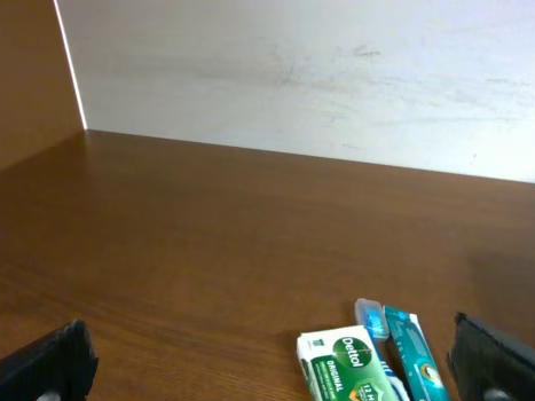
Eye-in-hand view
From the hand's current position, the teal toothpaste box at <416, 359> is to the right.
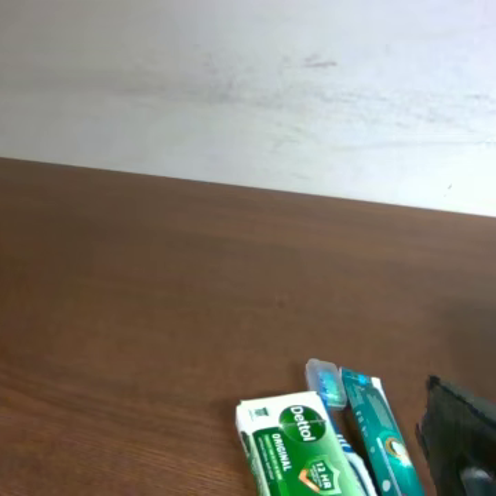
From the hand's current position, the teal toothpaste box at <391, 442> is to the right.
